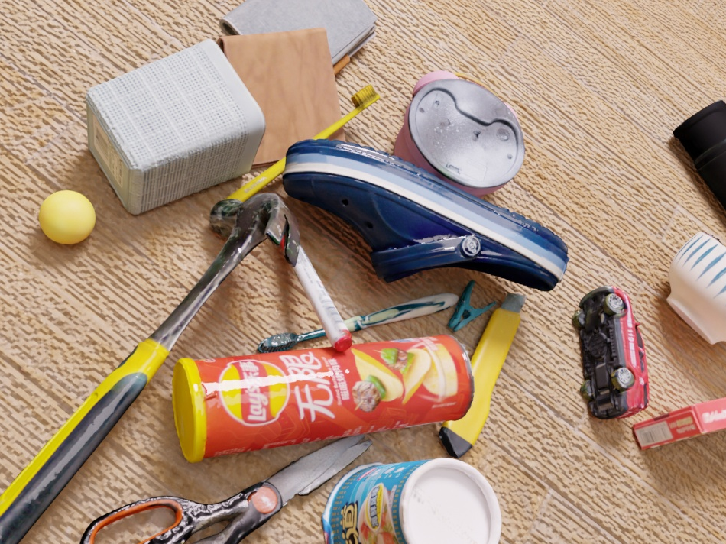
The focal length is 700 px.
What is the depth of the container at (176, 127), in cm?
55.6
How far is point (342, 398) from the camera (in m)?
0.48
